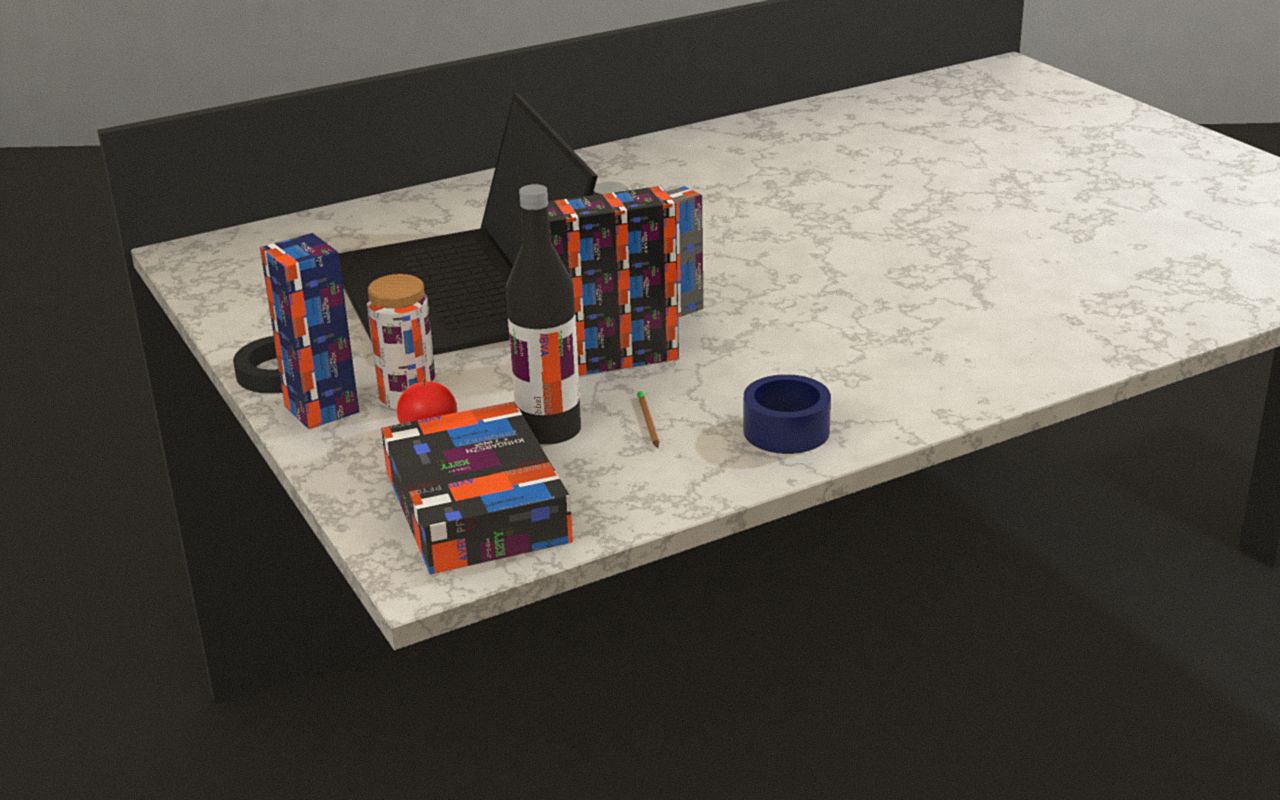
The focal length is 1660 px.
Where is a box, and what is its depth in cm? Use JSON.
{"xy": [476, 487], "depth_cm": 172.9}
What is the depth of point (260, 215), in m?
2.506
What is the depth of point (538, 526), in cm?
171.6
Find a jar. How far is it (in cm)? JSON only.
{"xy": [399, 335], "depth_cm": 193.4}
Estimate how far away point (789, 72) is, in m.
2.868
